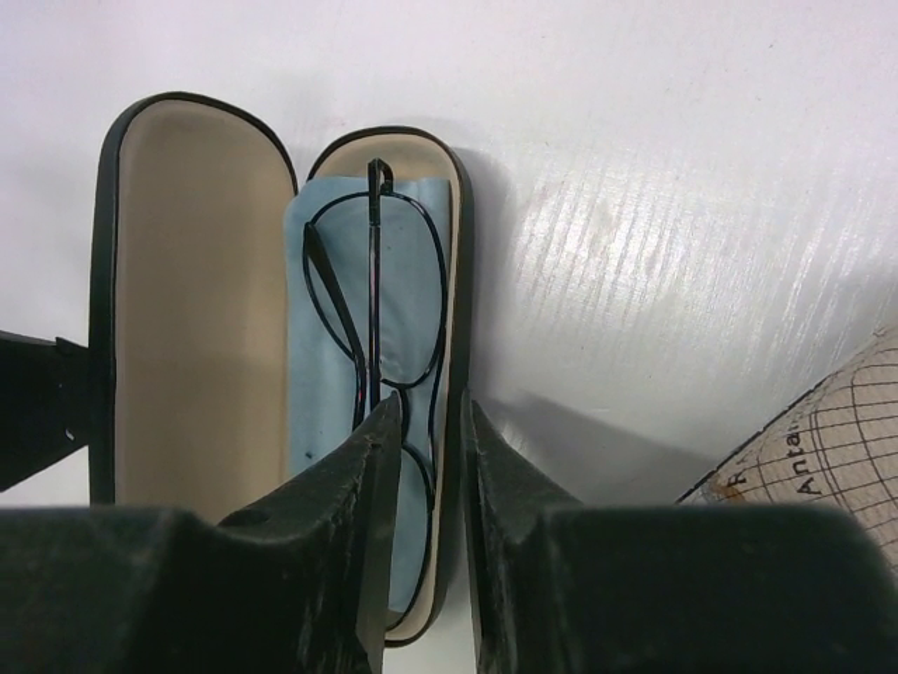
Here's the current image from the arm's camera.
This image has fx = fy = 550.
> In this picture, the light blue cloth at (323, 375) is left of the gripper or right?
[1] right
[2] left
2
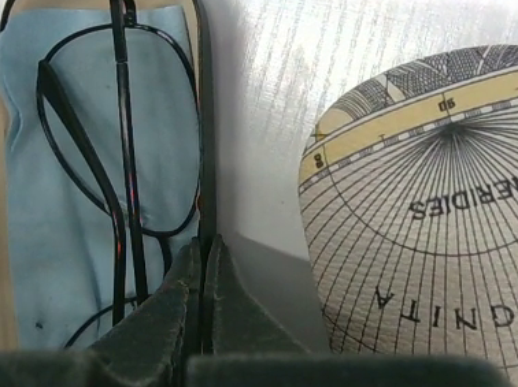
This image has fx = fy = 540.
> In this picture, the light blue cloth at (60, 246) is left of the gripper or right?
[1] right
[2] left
2
